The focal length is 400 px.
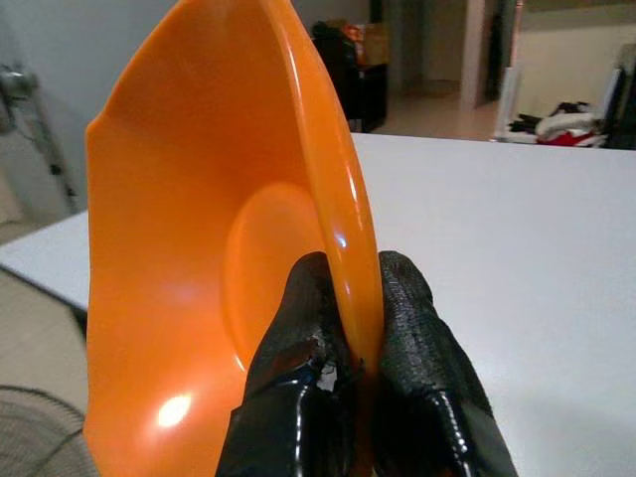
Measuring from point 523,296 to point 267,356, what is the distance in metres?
0.323

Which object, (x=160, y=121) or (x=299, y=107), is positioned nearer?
(x=299, y=107)

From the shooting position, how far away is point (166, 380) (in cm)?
18.8

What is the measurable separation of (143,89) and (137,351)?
0.120 metres

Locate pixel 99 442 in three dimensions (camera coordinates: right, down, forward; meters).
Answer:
(-0.096, 0.093, 0.177)

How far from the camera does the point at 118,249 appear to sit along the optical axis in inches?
7.55

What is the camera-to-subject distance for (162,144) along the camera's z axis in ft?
0.592

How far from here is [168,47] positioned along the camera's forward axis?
0.143m

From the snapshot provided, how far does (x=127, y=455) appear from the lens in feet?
0.574

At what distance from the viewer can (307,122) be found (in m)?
0.069

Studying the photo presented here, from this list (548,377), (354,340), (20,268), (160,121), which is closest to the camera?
(354,340)

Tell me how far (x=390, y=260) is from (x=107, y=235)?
0.161 m

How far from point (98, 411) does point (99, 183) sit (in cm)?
10.6

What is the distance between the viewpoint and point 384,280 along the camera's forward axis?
71 millimetres

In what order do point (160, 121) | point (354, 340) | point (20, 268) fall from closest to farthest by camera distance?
1. point (354, 340)
2. point (160, 121)
3. point (20, 268)

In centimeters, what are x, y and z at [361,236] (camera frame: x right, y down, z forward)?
(0.7, 0.0, 6.4)

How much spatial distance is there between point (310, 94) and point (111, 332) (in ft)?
0.559

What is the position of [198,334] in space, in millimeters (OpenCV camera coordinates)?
(-57, 48, 192)

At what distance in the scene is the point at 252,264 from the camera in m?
0.179

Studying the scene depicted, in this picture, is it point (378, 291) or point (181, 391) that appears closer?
point (378, 291)

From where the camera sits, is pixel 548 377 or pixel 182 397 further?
pixel 548 377

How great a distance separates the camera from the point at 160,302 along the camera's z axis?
195 mm

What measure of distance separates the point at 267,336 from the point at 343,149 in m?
0.033
